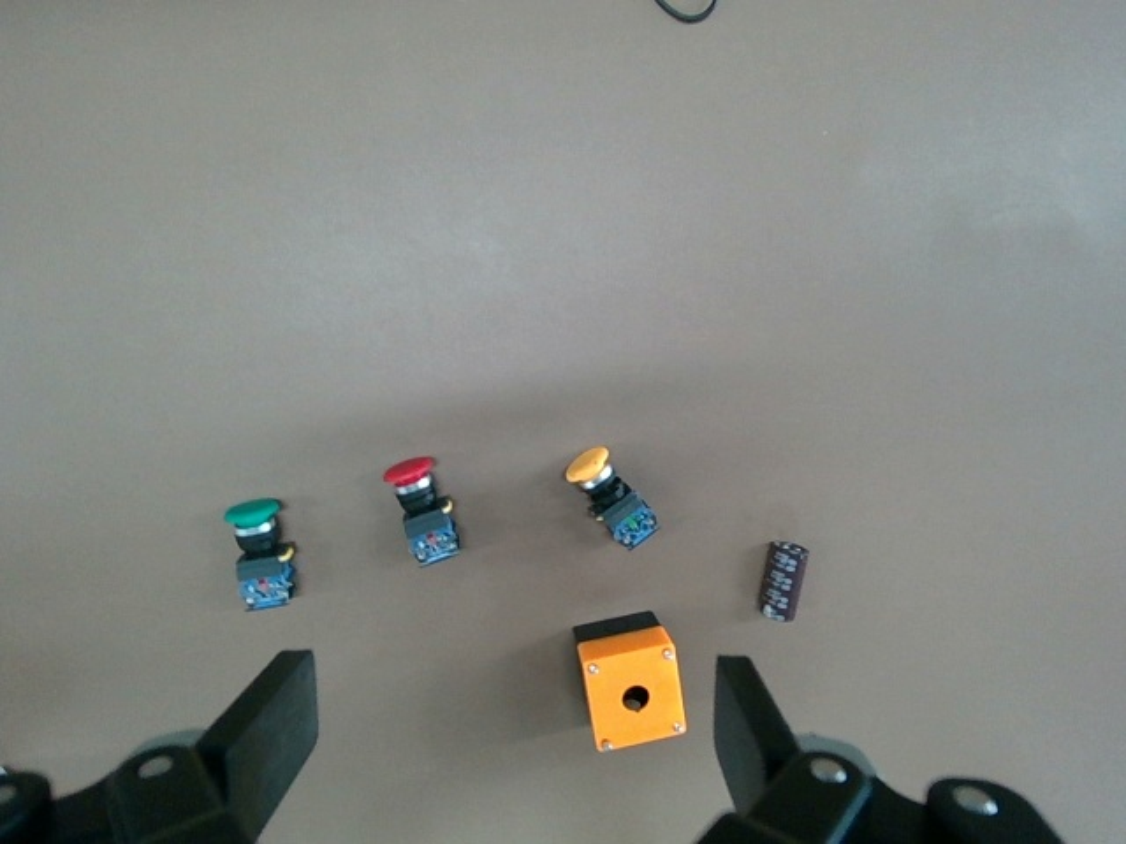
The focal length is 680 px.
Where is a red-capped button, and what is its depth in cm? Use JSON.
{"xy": [412, 470], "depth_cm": 51.2}
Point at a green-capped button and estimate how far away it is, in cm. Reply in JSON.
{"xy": [248, 514], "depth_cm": 50.5}
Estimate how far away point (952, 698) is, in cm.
63.6
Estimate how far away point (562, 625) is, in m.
0.57
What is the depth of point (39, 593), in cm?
51.7
